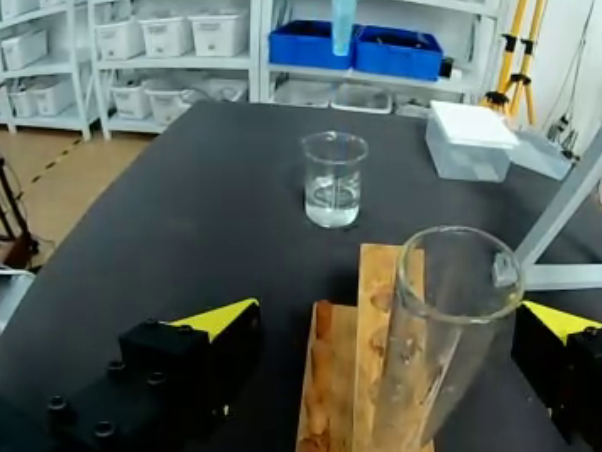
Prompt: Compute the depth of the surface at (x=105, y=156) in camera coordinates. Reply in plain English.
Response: Relative to the camera, the surface at (x=105, y=156) sits at a depth of 201.7 cm.

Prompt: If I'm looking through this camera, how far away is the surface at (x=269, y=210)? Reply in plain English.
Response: The z-distance from the camera to the surface at (x=269, y=210) is 40.0 cm.

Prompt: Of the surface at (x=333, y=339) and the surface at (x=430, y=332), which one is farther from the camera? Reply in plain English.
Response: Measured from the camera, the farther of the surface at (x=430, y=332) and the surface at (x=333, y=339) is the surface at (x=333, y=339).

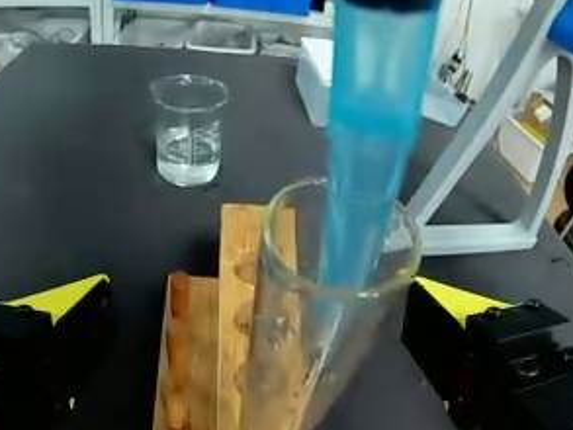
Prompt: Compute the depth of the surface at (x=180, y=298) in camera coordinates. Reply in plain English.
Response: Relative to the camera, the surface at (x=180, y=298) sits at a depth of 20.2 cm.

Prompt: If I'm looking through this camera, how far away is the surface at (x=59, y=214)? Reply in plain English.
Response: The z-distance from the camera to the surface at (x=59, y=214) is 30.8 cm.

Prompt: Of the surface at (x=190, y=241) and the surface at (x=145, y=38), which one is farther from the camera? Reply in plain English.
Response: Measured from the camera, the farther of the surface at (x=145, y=38) and the surface at (x=190, y=241) is the surface at (x=145, y=38).

